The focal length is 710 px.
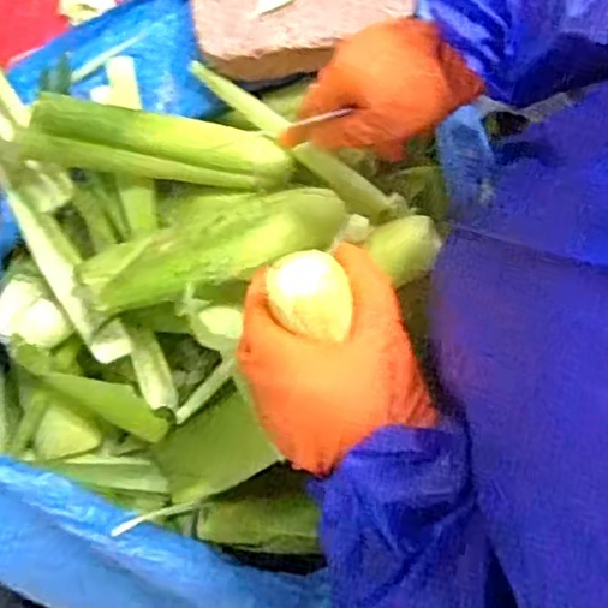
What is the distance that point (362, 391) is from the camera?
0.385 meters

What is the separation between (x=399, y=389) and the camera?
15.17 inches

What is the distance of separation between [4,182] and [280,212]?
0.209 meters

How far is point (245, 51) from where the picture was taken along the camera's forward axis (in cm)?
54.0

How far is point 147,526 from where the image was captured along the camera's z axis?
604mm

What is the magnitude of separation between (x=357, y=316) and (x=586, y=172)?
16.6 centimetres

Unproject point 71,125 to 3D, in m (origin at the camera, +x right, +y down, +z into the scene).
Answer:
(-0.165, -0.133, 0.524)

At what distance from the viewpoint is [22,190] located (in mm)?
569

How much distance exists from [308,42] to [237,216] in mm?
147

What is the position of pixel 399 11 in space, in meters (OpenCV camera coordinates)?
(0.076, -0.234, 0.527)

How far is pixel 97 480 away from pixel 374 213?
31.1 cm

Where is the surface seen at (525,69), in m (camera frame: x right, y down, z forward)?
(0.123, -0.130, 0.362)

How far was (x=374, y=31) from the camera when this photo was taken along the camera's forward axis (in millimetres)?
416

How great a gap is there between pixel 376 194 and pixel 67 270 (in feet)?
0.824

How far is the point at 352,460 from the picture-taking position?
14.90 inches

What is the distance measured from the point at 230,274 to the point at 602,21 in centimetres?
30.8

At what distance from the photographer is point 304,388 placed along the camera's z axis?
0.387m

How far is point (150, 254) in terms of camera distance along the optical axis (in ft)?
1.753
